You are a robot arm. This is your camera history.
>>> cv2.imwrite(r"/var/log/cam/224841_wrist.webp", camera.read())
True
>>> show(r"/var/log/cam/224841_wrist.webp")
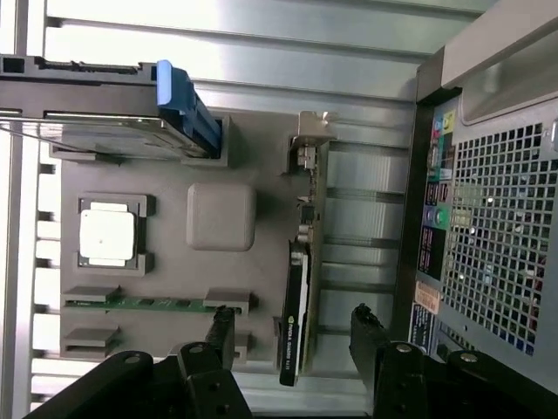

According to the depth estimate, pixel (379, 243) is 30 centimeters from the camera.
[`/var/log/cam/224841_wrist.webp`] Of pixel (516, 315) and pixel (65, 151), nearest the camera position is pixel (516, 315).
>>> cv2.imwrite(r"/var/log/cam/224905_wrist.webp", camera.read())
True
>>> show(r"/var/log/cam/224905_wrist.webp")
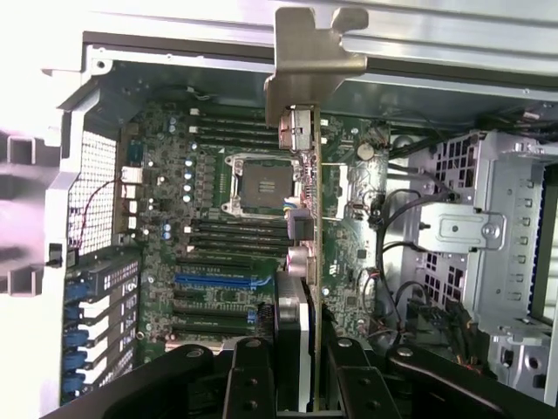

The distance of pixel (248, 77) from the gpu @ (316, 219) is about 19 centimeters.
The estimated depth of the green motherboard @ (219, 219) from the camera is 41 centimeters.
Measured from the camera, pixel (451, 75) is 26 centimeters away.
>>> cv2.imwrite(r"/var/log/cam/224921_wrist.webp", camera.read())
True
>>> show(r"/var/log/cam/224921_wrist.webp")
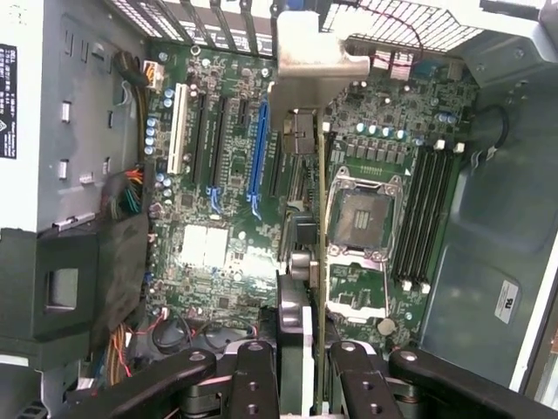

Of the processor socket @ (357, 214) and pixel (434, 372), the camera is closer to pixel (434, 372).
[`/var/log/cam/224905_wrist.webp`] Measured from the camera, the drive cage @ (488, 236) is 34 centimeters away.
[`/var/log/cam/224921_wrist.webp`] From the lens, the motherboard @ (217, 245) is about 36 centimeters away.
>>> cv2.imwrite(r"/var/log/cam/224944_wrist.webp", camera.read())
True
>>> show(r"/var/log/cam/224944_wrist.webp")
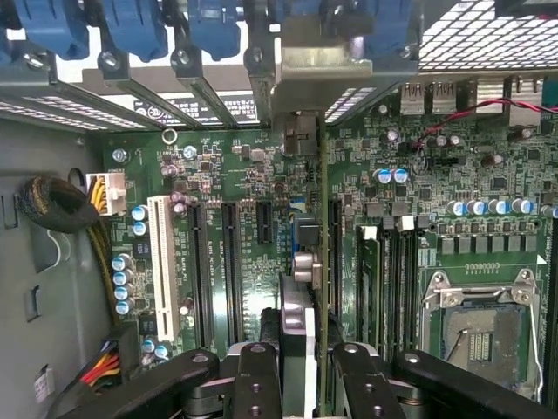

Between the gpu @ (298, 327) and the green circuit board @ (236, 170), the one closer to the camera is the gpu.
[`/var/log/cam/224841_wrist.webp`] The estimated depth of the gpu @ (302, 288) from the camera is 22 centimeters.
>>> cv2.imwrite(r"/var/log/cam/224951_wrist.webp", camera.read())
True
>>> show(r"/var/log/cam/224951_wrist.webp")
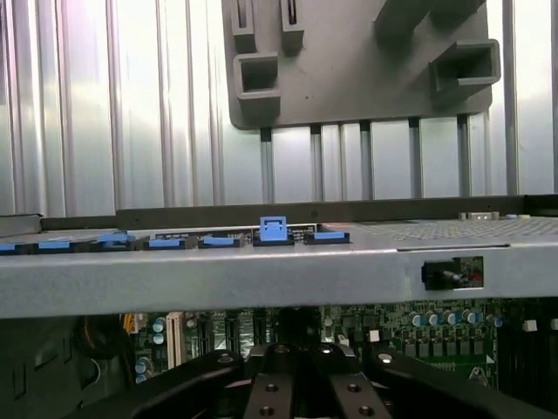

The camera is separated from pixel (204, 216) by 26 centimeters.
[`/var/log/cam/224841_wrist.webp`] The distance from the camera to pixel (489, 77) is 22 centimeters.
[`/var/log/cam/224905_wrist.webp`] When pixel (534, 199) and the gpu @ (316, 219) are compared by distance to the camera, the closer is the gpu @ (316, 219).
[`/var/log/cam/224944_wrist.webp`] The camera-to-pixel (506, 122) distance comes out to 18 centimeters.
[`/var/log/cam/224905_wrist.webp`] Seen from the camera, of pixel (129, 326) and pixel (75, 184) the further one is pixel (129, 326).
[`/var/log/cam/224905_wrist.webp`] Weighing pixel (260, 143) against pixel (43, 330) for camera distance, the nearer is pixel (43, 330).
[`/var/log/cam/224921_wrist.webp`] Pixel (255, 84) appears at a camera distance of 34 centimeters.
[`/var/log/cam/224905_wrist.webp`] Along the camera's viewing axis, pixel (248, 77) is 28 centimeters out.
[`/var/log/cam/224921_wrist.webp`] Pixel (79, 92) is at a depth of 24 centimeters.
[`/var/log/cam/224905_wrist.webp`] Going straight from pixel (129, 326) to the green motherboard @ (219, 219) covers 16 centimeters.
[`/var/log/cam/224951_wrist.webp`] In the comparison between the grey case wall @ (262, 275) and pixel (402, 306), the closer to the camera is the grey case wall @ (262, 275).
